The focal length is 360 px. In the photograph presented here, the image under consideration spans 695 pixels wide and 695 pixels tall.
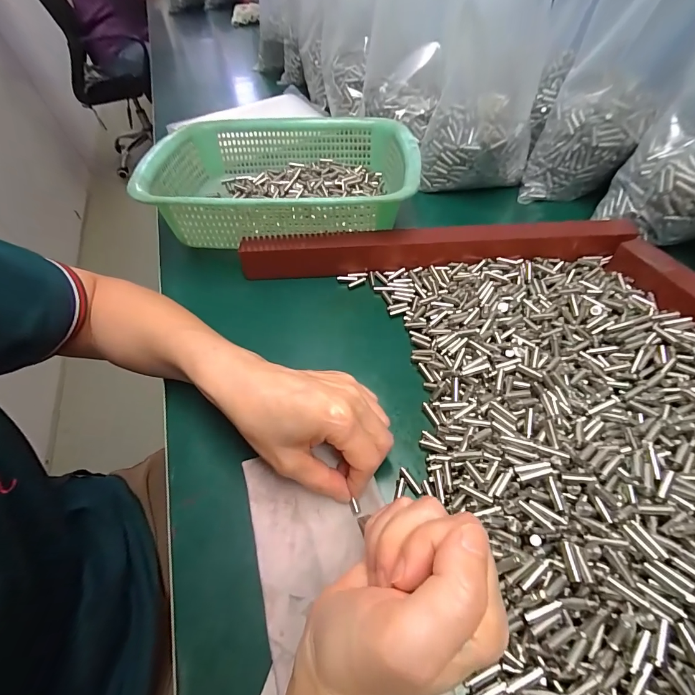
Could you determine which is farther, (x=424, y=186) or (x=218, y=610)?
(x=424, y=186)

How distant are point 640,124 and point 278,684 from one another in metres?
0.574

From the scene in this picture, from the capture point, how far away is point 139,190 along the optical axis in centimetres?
34.2

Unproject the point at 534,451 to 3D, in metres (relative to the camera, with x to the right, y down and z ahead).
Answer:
(0.120, 0.067, 0.229)

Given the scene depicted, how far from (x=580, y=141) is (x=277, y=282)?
0.376 meters

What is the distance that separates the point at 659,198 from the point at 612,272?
8.8 cm

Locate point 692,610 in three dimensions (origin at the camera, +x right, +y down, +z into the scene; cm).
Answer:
(17.4, 13.3, 18.1)

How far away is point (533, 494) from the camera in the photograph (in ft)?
0.697

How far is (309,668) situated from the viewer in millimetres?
135

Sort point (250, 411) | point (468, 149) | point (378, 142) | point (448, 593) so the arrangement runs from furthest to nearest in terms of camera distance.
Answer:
point (378, 142), point (468, 149), point (250, 411), point (448, 593)

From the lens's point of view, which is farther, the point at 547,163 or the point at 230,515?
the point at 547,163

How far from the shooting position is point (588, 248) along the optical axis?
36.7 cm

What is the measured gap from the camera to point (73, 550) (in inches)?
11.58

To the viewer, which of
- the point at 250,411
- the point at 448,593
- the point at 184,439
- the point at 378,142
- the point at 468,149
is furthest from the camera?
the point at 378,142

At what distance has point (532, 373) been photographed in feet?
0.883

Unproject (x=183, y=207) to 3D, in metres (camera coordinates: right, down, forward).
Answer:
(-0.160, -0.137, 0.348)

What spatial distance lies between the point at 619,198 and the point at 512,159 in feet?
0.427

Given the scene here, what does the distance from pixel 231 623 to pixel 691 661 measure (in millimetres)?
233

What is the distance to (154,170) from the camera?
0.392 meters

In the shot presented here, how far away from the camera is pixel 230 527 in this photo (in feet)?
0.777

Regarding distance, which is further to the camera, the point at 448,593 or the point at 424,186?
the point at 424,186

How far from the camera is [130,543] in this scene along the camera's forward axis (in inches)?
14.55

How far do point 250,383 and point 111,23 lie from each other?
2.265m
